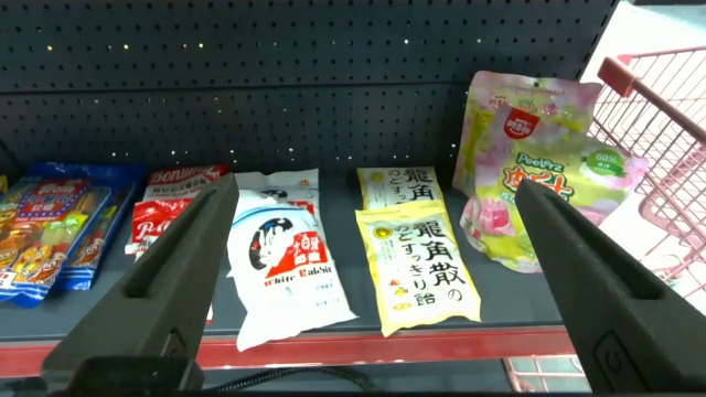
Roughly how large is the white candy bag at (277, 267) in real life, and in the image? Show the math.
Physical size ≈ 18.0 cm
Edges: (258, 195), (296, 333)
Size in pixels = √((296 − 258)² + (333 − 195)²) = 143 px
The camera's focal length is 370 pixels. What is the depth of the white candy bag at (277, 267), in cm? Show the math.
Distance = focal length × physical size ÷ size in pixels = 370 × 18.0 ÷ 143 = 46.6 cm
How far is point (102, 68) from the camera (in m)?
0.480
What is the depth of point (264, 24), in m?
0.450
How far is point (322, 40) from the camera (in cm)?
46.6
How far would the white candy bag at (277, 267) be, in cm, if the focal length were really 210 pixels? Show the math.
Distance = focal length × physical size ÷ size in pixels = 210 × 18.0 ÷ 143 = 26.4 cm
